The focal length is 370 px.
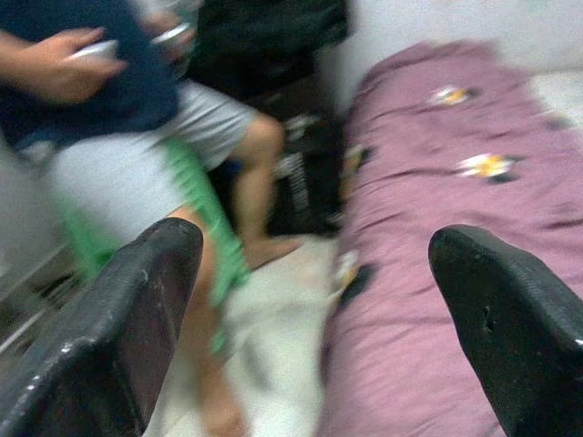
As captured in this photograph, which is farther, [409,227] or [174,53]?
[174,53]

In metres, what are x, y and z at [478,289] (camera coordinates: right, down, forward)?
(0.039, 0.015, 0.079)

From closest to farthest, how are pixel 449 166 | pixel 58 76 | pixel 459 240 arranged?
pixel 459 240 → pixel 58 76 → pixel 449 166

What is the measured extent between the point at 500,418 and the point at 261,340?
38.71 inches

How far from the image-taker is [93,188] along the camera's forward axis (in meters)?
0.641

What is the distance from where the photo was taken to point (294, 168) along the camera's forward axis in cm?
122.5

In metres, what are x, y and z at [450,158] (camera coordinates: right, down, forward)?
(0.354, -0.139, 0.843)

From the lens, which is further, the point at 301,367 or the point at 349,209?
the point at 301,367

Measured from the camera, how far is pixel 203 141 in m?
0.918

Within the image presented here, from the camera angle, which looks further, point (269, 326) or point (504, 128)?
point (269, 326)

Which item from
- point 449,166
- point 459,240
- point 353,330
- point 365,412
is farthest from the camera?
point 449,166

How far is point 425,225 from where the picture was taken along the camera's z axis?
63.7 centimetres

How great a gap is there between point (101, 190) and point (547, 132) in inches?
37.68

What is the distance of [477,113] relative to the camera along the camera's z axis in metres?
1.006

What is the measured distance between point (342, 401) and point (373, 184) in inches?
19.75

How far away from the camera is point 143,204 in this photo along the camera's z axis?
24.92 inches

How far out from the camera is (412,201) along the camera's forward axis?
709mm

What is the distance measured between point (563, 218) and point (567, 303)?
0.672m

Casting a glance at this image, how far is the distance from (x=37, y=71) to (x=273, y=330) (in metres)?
0.781

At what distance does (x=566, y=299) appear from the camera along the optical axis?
0.200 ft

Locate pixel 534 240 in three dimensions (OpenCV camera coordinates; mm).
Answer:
(366, 32, 567)

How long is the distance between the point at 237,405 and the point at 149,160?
0.577m

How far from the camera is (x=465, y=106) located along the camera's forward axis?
3.527 feet
